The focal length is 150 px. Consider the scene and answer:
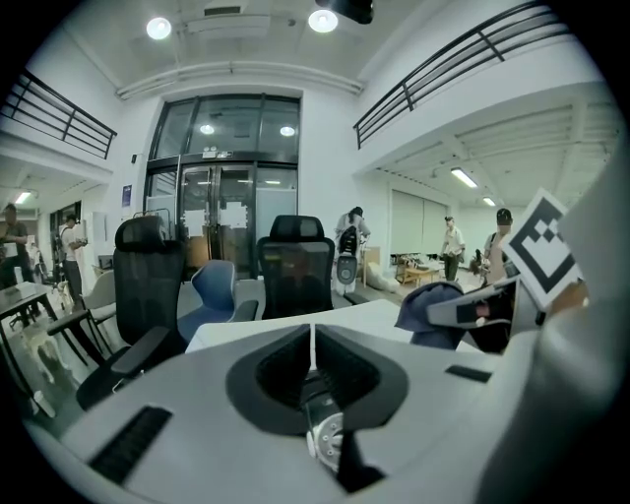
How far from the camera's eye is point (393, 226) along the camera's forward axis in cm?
370.4

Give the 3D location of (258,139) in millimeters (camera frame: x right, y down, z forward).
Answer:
(-1183, -2468, 2668)

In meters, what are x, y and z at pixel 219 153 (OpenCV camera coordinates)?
(-1.919, -2.040, 2.409)

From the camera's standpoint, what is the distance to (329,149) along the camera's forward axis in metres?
2.878

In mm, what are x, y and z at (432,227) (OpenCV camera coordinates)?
(4097, -842, 4247)

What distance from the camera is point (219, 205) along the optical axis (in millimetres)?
2640

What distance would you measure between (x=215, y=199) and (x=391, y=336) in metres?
3.405

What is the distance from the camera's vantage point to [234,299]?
0.976m

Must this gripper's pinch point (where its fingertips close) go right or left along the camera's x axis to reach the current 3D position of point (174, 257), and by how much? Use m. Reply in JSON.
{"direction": "left", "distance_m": 0.638}

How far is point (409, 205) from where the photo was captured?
3796 mm

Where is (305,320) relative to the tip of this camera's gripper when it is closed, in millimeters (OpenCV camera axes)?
(-31, 167, 346)

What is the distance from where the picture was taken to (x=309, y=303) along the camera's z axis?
0.954 meters

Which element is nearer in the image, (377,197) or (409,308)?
(409,308)

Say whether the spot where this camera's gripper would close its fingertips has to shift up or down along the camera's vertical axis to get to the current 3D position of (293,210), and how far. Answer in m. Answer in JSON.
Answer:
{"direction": "up", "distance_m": 0.973}

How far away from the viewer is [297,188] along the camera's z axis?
3019 millimetres

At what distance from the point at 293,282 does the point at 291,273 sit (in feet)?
0.193

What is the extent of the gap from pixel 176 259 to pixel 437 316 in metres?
0.866

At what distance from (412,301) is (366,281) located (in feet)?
10.003

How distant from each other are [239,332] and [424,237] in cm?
545.9

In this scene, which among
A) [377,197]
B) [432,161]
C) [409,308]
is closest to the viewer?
[409,308]

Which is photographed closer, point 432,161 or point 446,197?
point 432,161

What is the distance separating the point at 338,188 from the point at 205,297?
304.0 cm

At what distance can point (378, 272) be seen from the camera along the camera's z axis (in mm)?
3006

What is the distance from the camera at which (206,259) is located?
2705 mm

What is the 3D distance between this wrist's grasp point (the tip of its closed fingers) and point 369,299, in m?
2.504

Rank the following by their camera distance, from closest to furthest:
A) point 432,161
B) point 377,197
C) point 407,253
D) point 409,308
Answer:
point 409,308
point 432,161
point 377,197
point 407,253

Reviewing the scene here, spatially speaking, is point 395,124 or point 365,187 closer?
point 395,124
